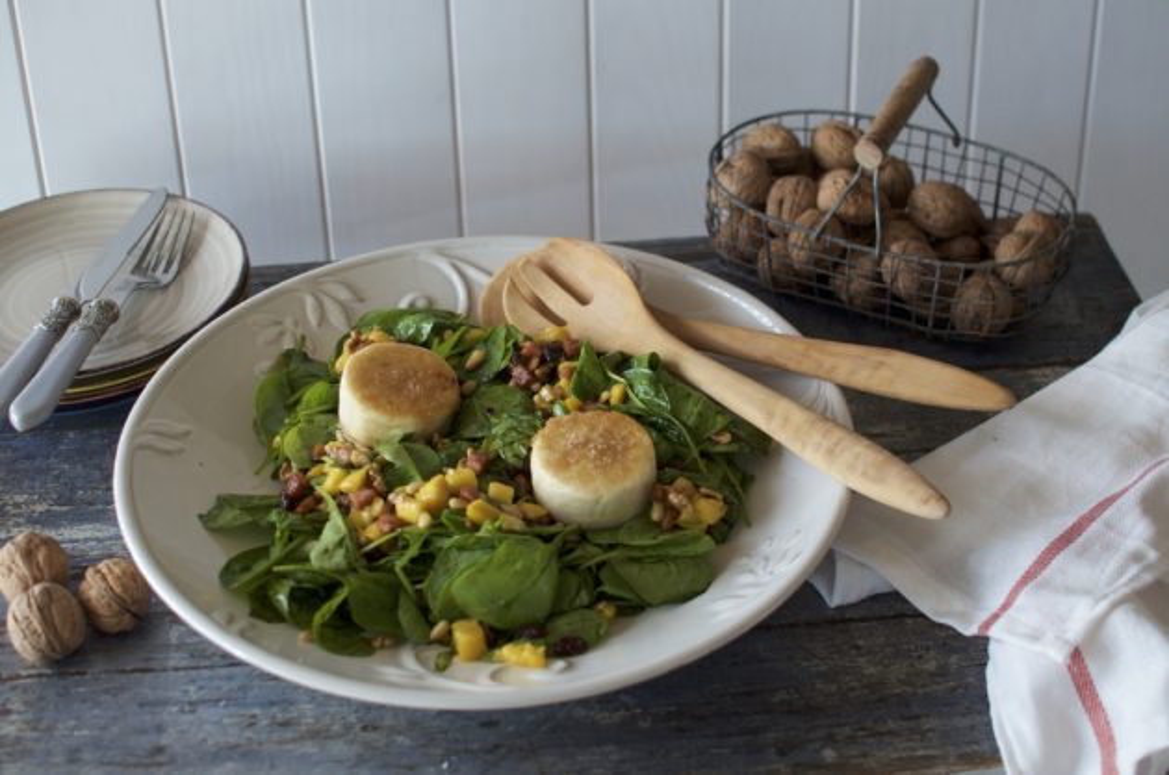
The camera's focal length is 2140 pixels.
the wooden serving utensil at pixel (798, 351) z-depth (feet) = 3.7
the wire mesh basket camera range (feet) = 4.0
which nearer the metal fork at pixel (102, 317) or the white plate rim at pixel (403, 692) = white plate rim
depth margin the spot at (179, 102) over the spot at (1073, 392) (feet) = 1.1
closer to viewer the walnut at pixel (945, 210) vs the spot at (253, 47) = walnut at pixel (945, 210)
estimated depth of the spot at (837, 17) (feet) = 4.8
Euclidean the white plate rim at pixel (403, 692)–the metal fork at pixel (102, 317) (feet) = 1.1
